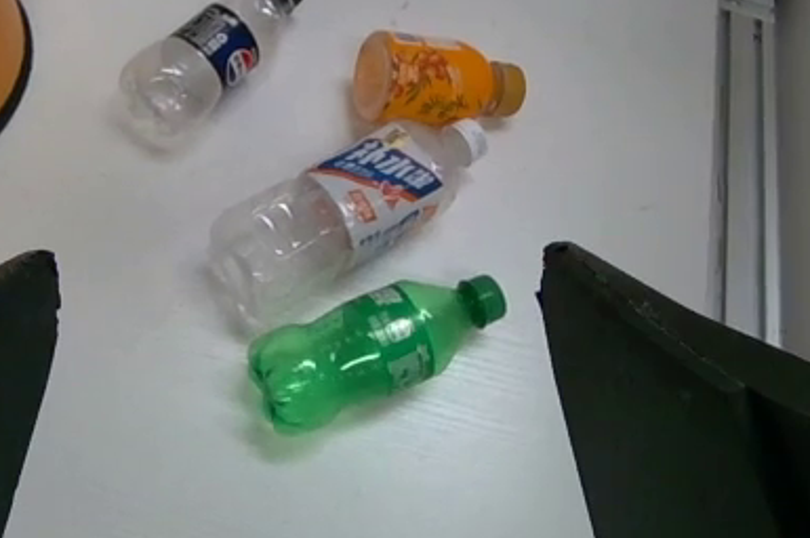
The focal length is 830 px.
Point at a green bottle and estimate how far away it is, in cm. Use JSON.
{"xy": [392, 339], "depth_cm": 47.4}
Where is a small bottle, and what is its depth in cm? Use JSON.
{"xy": [419, 78], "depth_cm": 54.9}
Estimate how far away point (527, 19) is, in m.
0.674
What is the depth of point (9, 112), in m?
0.569
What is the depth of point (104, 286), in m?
0.523
